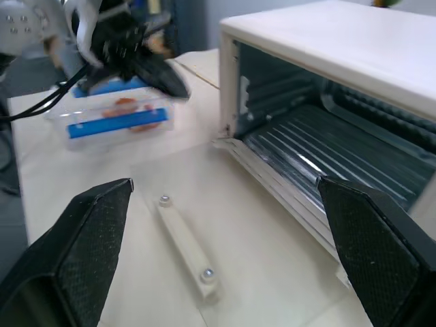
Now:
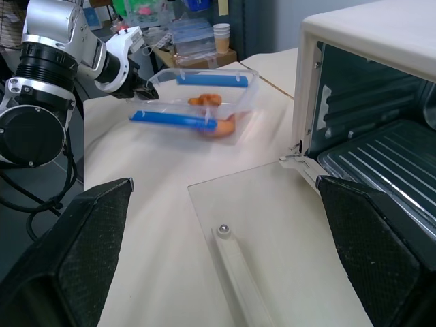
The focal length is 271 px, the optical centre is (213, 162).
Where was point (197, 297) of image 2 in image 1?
[146, 259]
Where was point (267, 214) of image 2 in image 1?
[203, 187]
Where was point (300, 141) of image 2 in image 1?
[227, 125]
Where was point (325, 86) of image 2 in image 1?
[243, 76]
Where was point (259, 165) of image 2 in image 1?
[195, 148]
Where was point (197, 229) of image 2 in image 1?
[142, 206]
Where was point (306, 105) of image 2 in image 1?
[229, 93]
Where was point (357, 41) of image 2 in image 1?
[261, 39]
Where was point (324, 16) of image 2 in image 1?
[237, 18]
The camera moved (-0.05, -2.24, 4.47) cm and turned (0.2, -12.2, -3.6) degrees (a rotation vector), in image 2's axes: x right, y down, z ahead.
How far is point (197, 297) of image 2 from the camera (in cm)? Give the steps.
In image 1: (146, 259)
Lens distortion: small
With the camera's turn undone = (146, 259) rotated by (-0.2, 12.2, 3.6) degrees = (199, 255)
Shift in y = 255 - 297 = -42 px
Pixels from centre = 255 - 162 = 93 px
Depth = (focal length * move down - pixels from centre * move ahead) / shift = (271 * (-2.24) - 93 * 4.47) / (-42) = (-607.04 - 415.71) / (-42) = -1022.75 / (-42) = 24.4 cm
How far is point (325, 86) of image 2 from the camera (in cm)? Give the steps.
In image 1: (243, 76)
Lens distortion: small
With the camera's turn undone = (243, 76) rotated by (-0.2, 12.2, 3.6) degrees = (309, 77)
Shift in x = 309 - 325 = -16 px
Pixels from centre = 309 - 213 = 96 px
Depth = (focal length * move right - pixels from centre * move ahead) / shift = (271 * (-0.05) - 96 * 4.47) / (-16) = (-13.55 - 429.12) / (-16) = -442.67 / (-16) = 27.7 cm
